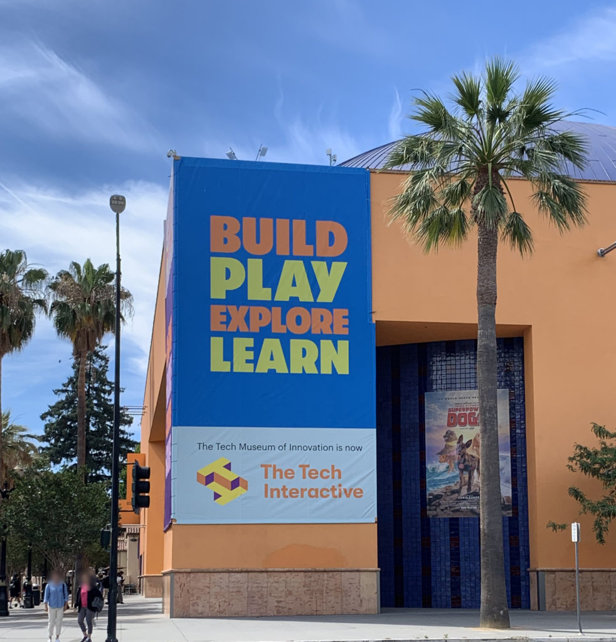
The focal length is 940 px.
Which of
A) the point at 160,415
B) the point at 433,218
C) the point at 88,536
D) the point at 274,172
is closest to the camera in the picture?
the point at 433,218

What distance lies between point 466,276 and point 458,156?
5.88 m

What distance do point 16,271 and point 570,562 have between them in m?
24.7

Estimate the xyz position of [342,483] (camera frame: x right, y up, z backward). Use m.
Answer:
(0.94, -4.39, -25.31)

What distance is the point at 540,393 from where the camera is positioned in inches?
1062

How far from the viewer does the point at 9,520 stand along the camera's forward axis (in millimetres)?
31875

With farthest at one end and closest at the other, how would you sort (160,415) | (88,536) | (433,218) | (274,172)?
(160,415) → (88,536) → (274,172) → (433,218)

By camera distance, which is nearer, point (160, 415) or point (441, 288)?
point (441, 288)

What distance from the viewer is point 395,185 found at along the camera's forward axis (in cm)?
2720

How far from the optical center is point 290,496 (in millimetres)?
24969

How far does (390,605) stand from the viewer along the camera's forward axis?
28578mm

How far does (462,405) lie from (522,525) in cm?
393

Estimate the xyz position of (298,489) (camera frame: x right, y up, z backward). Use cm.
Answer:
(-24, -451, -2505)

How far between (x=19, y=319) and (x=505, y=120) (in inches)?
971

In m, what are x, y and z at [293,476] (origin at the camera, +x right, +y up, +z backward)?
(-0.38, -4.16, -25.06)

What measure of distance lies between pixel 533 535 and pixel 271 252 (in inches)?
430

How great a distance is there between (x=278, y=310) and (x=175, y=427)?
4.24m

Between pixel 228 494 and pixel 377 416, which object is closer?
pixel 228 494

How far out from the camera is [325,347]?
25.9 meters

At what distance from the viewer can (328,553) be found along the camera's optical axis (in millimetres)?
24859

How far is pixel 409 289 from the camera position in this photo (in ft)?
87.8

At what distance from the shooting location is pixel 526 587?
2725 cm

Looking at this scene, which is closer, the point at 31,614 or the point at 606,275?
the point at 606,275
